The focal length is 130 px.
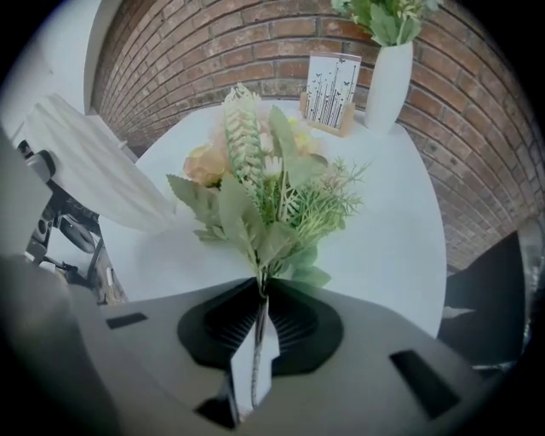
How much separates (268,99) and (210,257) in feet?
1.560

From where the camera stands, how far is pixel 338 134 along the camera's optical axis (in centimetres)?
19.8

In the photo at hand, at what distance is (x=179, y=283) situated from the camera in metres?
0.132

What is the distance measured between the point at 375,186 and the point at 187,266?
0.892 ft

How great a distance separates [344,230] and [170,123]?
3.207 ft

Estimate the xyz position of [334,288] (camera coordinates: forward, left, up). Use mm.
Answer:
(106, -63, -67)

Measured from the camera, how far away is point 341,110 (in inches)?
6.54

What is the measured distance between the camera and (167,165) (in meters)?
0.251

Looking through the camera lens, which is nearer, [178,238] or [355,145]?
[178,238]

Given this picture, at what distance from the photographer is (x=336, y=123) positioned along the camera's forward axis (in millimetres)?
188

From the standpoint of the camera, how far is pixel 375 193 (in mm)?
142

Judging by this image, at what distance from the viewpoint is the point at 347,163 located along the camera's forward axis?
0.556 feet

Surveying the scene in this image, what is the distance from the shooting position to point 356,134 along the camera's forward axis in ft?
0.653

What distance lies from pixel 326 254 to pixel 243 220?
0.090m

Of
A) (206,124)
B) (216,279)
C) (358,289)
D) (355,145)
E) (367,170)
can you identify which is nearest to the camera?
(358,289)

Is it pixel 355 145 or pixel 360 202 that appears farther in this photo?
pixel 355 145

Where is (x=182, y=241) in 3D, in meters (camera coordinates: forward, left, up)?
(0.157, 0.117, -0.033)

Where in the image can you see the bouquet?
(265, 188)
